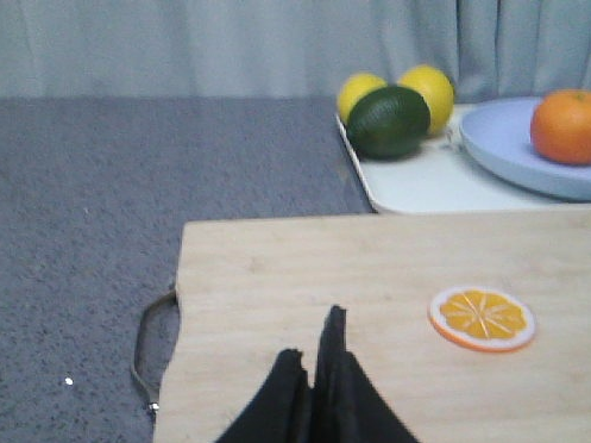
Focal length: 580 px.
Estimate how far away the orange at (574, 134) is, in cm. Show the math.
Actual span ≈ 6.8 cm
Edge pixels: (574, 89), (574, 164)
Span in the image = 164 − 89 = 75 px
Distance from the camera = focal length × actual span / span in the image = 580 × 6.8 / 75 = 52.6 cm
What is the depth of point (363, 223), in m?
0.423
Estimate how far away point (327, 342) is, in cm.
12.7
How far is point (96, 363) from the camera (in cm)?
30.8
